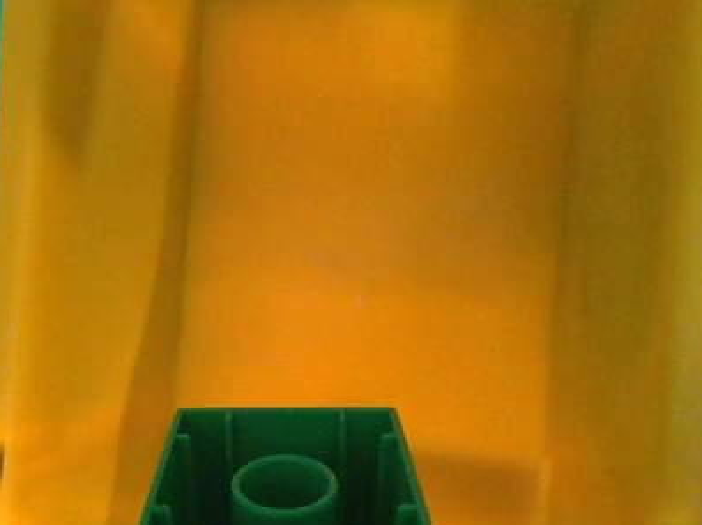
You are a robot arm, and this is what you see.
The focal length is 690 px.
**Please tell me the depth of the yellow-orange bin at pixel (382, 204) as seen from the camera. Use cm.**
18.5cm

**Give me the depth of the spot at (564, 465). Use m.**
0.160m

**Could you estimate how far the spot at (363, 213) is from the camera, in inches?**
7.3in

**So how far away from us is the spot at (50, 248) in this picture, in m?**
0.122m

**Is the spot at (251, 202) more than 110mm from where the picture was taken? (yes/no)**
Yes

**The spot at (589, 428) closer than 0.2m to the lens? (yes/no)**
Yes

